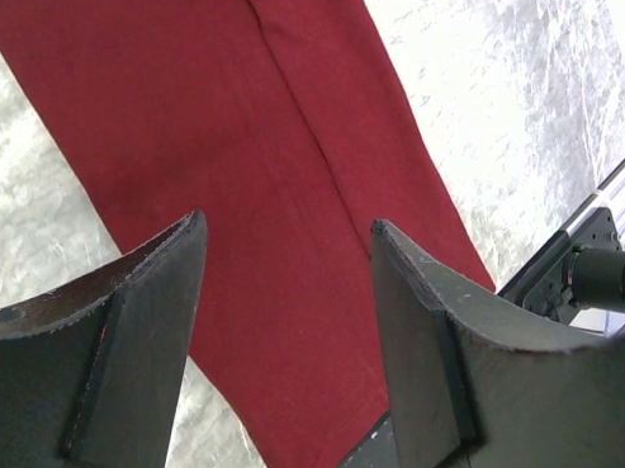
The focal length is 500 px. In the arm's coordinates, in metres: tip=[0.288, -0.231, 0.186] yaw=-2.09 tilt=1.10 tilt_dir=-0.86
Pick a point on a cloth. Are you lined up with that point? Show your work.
Cloth: at (171, 8)
Going straight down, the gripper lands at: (136, 225)
Gap right in the picture ≈ 0.012 m
Gap up in the picture ≈ 0.132 m
Picture right, in the arm's axes = (cos(yaw), sin(yaw)) = (cos(-2.09), sin(-2.09)) = (-0.496, -0.868)
Picture up, in the arm's axes = (-sin(yaw), cos(yaw)) = (0.868, -0.496)
Move = gap right · picture right + gap up · picture up = 0.012 · (-0.496, -0.868) + 0.132 · (0.868, -0.496) = (0.109, -0.076) m
New position = tip + move = (0.288, -0.231) + (0.109, -0.076) = (0.397, -0.307) m
Distance to move = √(0.109² + (-0.076)²) = 0.133 m
Lined up (within 0.02 m)? 0.133 ≥ 0.02, so no
